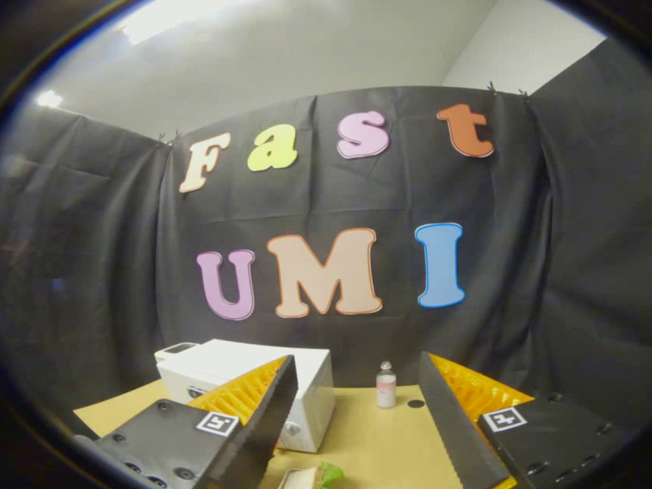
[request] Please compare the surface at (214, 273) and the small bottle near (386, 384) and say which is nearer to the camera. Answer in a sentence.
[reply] Comparing the surface at (214, 273) and the small bottle near (386, 384), the smaller distance from the camera belongs to the small bottle near (386, 384).
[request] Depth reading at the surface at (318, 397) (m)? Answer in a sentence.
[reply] The range from the camera to the surface at (318, 397) is 0.519 m.
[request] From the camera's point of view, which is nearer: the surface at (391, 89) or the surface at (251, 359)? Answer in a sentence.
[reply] Between the surface at (391, 89) and the surface at (251, 359), the one more in the foreground is the surface at (251, 359).
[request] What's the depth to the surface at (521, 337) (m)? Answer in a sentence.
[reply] The estimated depth of the surface at (521, 337) from the camera is 0.640 m.
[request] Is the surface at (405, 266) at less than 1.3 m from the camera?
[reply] Yep.
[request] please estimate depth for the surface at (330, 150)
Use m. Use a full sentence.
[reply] The distance from the camera to the surface at (330, 150) comes out to 0.880 m.
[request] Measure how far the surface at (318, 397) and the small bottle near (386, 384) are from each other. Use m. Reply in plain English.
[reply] Straight-line distance, the surface at (318, 397) to the small bottle near (386, 384): 0.250 m.
